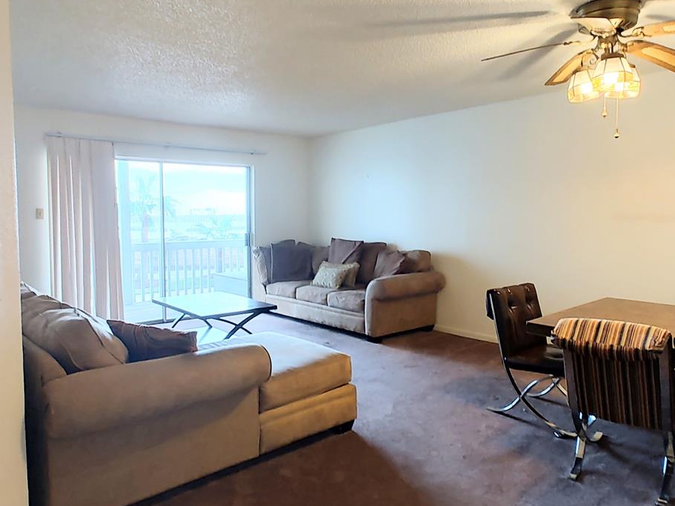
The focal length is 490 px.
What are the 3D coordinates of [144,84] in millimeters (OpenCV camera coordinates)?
(-1566, -1374, 3998)

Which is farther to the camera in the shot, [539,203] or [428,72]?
[539,203]

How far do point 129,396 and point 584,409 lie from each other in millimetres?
2089

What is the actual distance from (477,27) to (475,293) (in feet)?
9.82

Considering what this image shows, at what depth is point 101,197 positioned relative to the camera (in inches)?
209

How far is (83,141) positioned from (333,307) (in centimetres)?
317

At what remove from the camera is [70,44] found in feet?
9.88

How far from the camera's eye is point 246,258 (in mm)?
6765

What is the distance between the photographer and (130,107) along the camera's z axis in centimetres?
494

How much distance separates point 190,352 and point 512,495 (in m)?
1.62

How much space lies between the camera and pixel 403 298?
5.11 metres

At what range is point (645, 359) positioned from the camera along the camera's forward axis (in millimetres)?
2058

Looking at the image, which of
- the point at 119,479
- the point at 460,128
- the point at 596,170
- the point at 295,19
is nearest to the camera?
the point at 119,479

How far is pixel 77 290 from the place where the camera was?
5.21 metres

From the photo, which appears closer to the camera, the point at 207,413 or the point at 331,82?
the point at 207,413

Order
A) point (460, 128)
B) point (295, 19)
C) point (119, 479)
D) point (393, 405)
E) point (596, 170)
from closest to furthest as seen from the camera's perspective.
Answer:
point (119, 479) → point (295, 19) → point (393, 405) → point (596, 170) → point (460, 128)

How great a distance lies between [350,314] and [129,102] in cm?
301

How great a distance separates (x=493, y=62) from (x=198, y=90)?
2416 millimetres

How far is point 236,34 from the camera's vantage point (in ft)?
9.37

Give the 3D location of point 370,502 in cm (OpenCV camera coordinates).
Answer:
(15, 113, 225)

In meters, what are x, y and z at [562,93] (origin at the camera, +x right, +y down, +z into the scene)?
(1.99, -1.41, 4.29)

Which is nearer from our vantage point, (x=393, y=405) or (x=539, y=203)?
(x=393, y=405)

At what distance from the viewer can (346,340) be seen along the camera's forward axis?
5.07 metres
